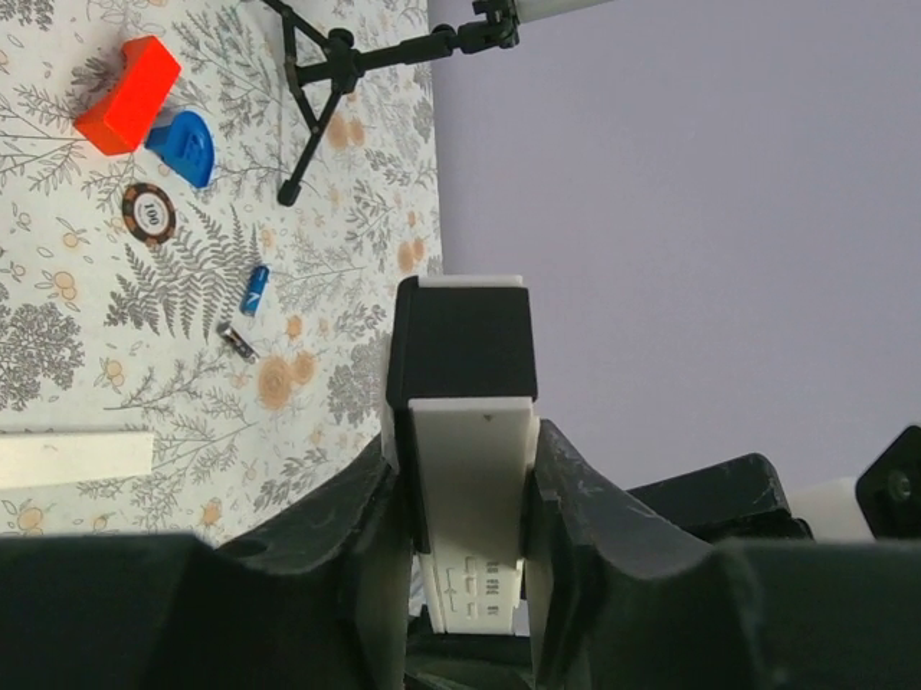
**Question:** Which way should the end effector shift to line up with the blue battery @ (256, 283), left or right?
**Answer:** Left.

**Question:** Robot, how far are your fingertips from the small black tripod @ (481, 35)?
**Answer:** 40.9cm.

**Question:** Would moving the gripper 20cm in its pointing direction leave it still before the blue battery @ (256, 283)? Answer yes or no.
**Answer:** Yes.

